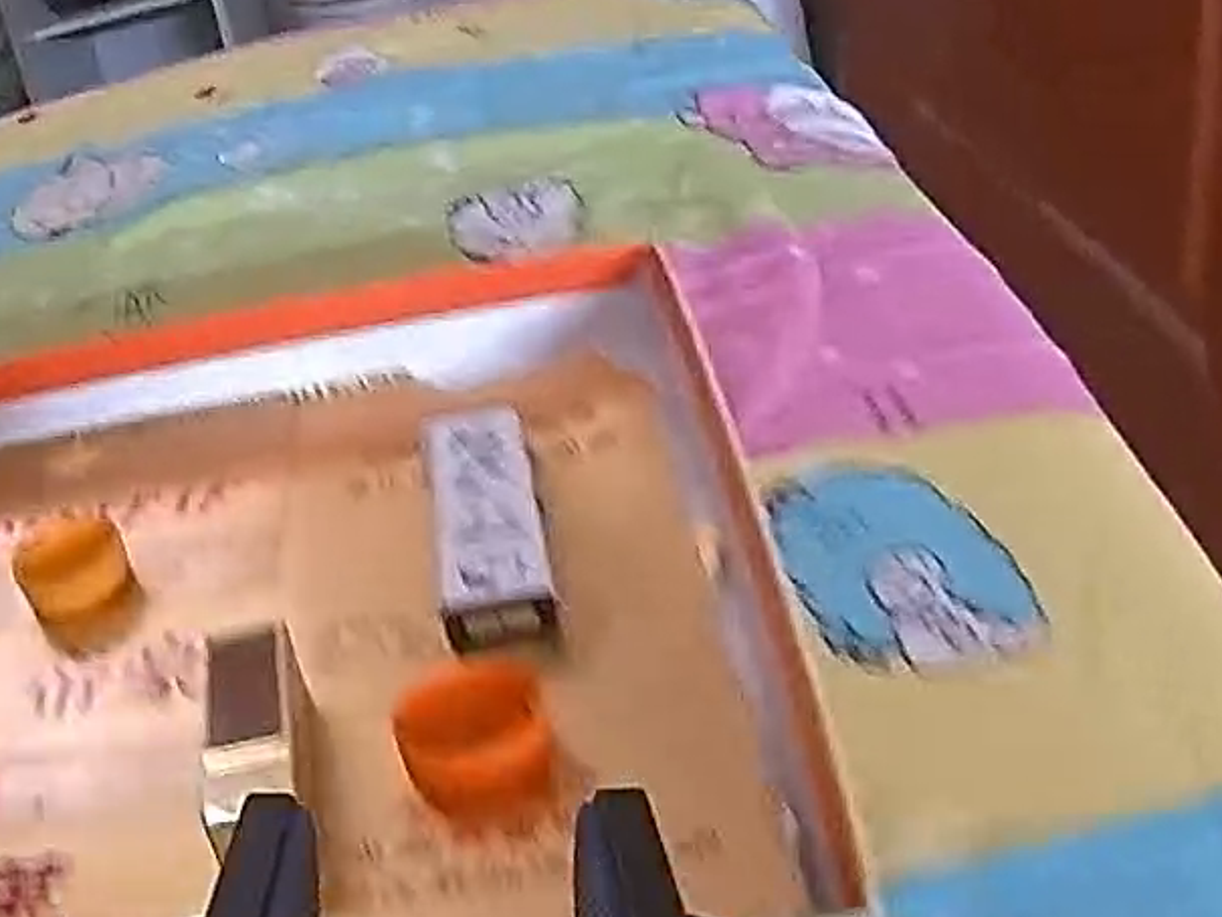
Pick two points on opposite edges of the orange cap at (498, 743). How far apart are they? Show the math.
Physical size ≈ 2.9 cm
Edges: (406, 775), (554, 725)
Size in the image = √((554 - 406)² + (775 - 725)²) = 156 px
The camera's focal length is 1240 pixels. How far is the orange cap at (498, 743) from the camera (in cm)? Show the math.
Distance from the camera = focal length × physical size / size in the image = 1240 × 2.9 / 156 = 23.1 cm
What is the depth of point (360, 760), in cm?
24.7
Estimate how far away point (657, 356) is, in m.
0.337
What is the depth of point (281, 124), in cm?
59.4
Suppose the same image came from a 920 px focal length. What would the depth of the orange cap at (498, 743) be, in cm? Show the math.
Distance from the camera = focal length × physical size / size in the image = 920 × 2.9 / 156 = 17.1 cm
